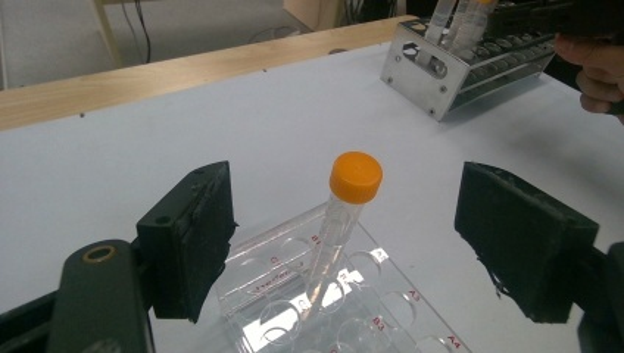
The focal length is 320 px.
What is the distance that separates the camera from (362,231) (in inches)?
6.71

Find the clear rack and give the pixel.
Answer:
(346, 309)

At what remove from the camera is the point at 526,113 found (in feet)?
1.331

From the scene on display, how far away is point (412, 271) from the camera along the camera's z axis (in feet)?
0.775

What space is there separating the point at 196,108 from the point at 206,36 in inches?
68.90

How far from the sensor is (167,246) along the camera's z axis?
0.216ft

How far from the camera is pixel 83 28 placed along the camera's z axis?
5.639 ft

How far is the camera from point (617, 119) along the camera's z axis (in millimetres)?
424

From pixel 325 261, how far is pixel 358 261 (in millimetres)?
16

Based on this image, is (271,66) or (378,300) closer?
(378,300)

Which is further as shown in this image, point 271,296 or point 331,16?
point 331,16

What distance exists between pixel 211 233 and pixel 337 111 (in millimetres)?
294

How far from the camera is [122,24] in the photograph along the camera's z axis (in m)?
1.688

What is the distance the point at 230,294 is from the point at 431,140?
0.278 meters

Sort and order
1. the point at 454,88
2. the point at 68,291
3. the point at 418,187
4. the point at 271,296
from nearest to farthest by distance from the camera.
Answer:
the point at 68,291 < the point at 271,296 < the point at 418,187 < the point at 454,88

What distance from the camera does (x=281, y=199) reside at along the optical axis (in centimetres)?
26.5

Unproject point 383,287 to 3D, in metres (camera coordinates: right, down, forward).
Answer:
(0.035, 0.053, 0.152)

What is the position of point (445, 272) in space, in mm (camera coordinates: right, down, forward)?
(102, 73, 239)

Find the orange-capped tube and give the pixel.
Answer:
(339, 227)
